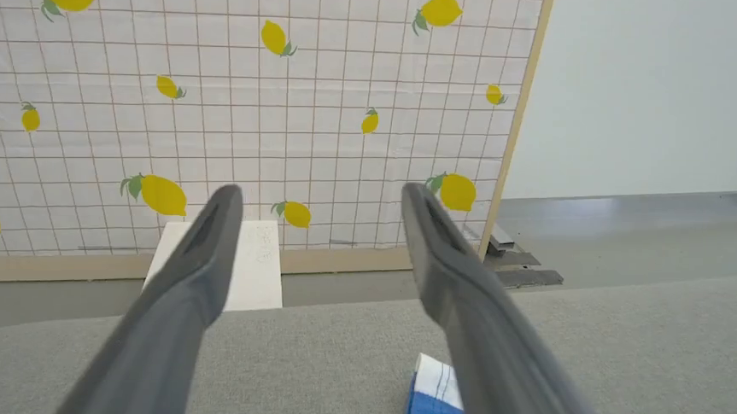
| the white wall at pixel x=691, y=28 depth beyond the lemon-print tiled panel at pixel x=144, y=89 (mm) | 421 |
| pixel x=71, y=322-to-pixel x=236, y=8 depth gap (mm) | 305 |
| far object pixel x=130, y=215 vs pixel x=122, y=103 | pixel x=130, y=215 |
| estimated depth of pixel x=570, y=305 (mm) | 407 |
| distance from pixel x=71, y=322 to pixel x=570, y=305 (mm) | 425 |
